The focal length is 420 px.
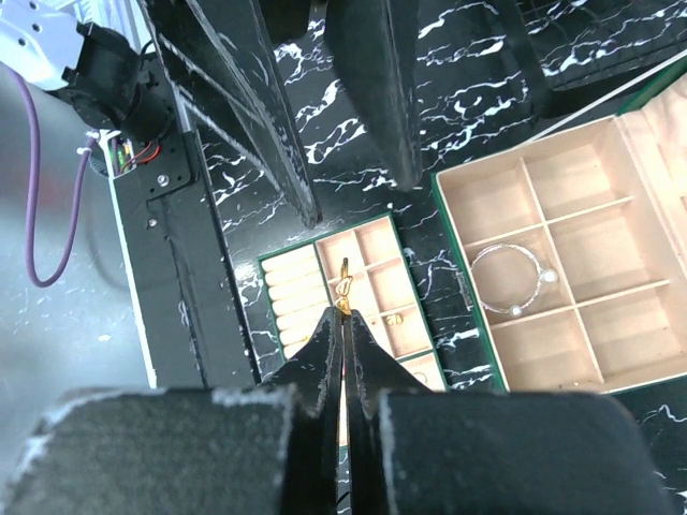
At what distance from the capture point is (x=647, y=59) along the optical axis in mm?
425

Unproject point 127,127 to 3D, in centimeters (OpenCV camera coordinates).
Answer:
(-25.7, -15.7, 48.6)

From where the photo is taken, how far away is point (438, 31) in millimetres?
481

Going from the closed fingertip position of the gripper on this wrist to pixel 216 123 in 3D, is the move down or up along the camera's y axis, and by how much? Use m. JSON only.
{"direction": "up", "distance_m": 0.071}

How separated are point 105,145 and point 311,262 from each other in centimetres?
34.6

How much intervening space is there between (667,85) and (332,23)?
12.95 inches

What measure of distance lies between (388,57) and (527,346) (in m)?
0.348

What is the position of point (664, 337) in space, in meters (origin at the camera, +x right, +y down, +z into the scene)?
(0.290, 0.069, 0.380)

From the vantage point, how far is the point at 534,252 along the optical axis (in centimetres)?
41.6

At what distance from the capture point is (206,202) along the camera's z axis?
51.1 cm

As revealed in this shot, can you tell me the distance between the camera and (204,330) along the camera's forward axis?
1.590ft

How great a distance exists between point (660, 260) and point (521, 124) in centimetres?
18.8

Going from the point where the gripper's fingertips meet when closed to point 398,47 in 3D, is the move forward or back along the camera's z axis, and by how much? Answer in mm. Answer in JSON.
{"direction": "back", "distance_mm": 18}

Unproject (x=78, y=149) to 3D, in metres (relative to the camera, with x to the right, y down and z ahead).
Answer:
(-0.363, -0.152, 0.561)

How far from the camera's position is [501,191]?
43.2cm

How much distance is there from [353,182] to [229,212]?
0.155 meters

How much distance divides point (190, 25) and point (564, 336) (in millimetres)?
396

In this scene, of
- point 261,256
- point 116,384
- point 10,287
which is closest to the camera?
point 261,256

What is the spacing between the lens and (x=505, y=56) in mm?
459

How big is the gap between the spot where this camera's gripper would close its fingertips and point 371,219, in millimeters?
299

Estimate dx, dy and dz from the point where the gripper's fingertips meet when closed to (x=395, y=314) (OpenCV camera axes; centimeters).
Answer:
(5.1, 3.5, 28.4)

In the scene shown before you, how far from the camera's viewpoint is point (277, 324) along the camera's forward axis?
449 millimetres

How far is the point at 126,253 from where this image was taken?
524 millimetres

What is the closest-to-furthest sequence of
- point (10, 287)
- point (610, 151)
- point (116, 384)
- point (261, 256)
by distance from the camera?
point (610, 151), point (261, 256), point (116, 384), point (10, 287)

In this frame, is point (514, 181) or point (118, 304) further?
point (118, 304)

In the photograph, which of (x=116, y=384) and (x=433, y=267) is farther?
(x=116, y=384)
